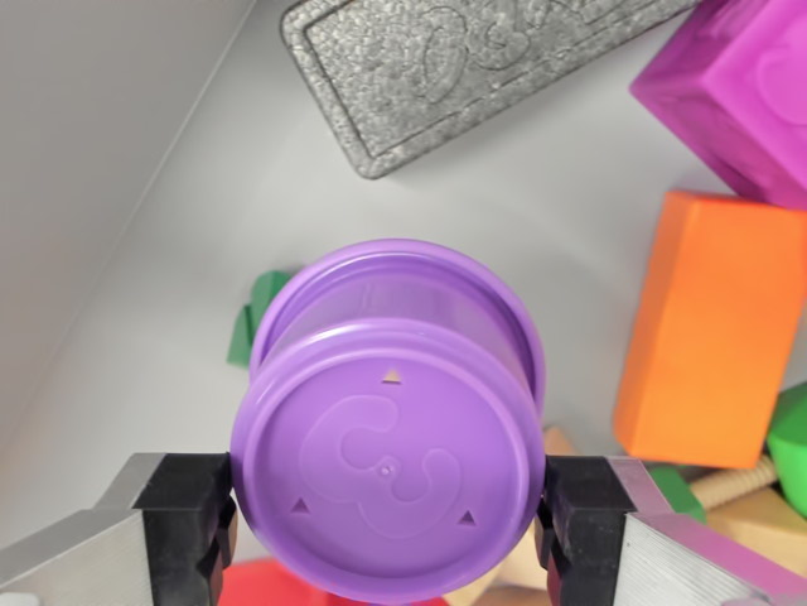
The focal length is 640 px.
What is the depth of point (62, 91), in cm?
13.1
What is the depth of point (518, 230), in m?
0.220
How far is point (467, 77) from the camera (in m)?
0.180
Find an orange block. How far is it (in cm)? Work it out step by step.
Location: (715, 327)
Edges: (684, 462), (745, 201)
Size in the image = √((745 − 684)² + (462 − 201)²) = 268 px
Actual size ≈ 9.1 cm
Distance from the camera = focal length × actual size / size in the image = 640 × 9.1 / 268 = 21.7 cm
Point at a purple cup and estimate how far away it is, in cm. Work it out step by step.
Location: (387, 447)
Edges: (236, 421), (540, 421)
Size in the image = 540 − 236 = 304 px
Actual size ≈ 4.9 cm
Distance from the camera = focal length × actual size / size in the image = 640 × 4.9 / 304 = 10.3 cm
